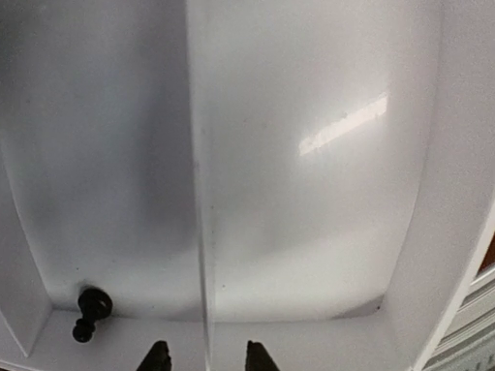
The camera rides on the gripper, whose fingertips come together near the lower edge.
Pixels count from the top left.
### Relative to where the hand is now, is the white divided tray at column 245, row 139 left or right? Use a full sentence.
To center on the white divided tray, the arm must translate right.

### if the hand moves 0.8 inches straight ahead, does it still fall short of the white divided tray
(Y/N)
Y

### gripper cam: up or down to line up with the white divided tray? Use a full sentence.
For the fingers to point right at the white divided tray, the wrist-cam view says move up.

